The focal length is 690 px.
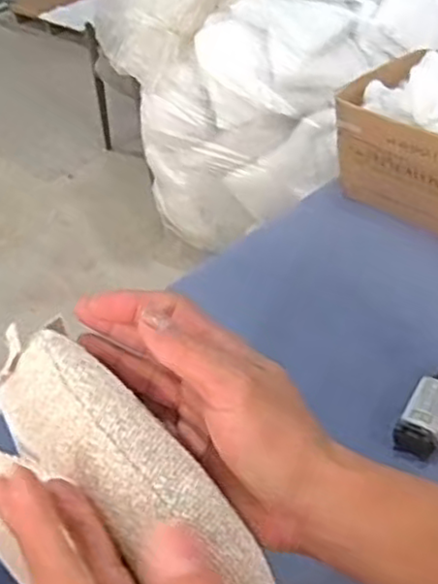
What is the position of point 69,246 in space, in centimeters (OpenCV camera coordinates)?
(-56.5, -17.9, 262.9)

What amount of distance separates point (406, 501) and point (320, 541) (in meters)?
0.043

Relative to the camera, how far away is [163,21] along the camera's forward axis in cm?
177.2

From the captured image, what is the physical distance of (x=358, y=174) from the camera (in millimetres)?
1146

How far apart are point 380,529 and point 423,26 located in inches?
70.70

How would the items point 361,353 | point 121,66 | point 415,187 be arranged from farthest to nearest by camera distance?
1. point 121,66
2. point 415,187
3. point 361,353

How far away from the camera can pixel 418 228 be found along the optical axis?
1.078m

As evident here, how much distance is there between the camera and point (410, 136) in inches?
39.51

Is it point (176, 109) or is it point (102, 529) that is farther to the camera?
point (176, 109)

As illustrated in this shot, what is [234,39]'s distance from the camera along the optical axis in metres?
1.711

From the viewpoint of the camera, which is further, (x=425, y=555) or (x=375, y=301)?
(x=375, y=301)

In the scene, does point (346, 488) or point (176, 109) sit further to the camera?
point (176, 109)

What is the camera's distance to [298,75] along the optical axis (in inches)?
65.77

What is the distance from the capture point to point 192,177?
6.636ft

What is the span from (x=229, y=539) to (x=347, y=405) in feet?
2.065

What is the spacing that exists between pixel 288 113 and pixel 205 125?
0.842 feet

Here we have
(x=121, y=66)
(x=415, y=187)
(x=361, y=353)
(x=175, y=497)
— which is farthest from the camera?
(x=121, y=66)

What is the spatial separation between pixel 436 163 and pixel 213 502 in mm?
811

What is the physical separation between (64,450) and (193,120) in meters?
1.608

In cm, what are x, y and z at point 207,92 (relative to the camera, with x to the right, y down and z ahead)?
(-3.0, -53.9, 180.5)

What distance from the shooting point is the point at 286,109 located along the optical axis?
66.76 inches

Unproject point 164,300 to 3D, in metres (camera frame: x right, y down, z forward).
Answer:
(-0.029, 0.003, 0.370)

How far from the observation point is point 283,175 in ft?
6.040
